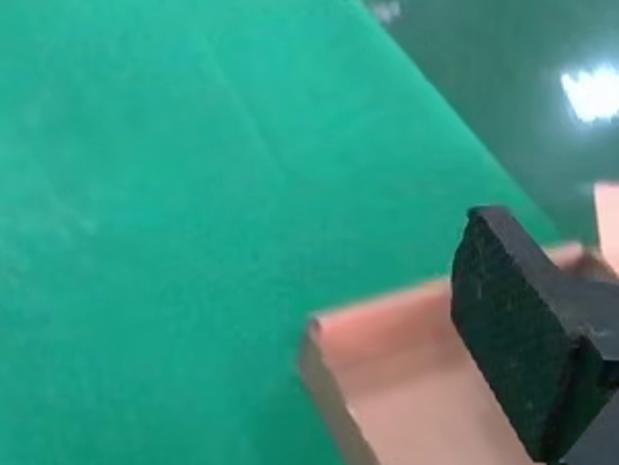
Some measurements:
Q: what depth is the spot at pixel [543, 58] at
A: 1843 millimetres
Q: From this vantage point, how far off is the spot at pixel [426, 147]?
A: 692 millimetres
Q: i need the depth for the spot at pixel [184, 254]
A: 588 millimetres
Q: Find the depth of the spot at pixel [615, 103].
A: 1773 millimetres
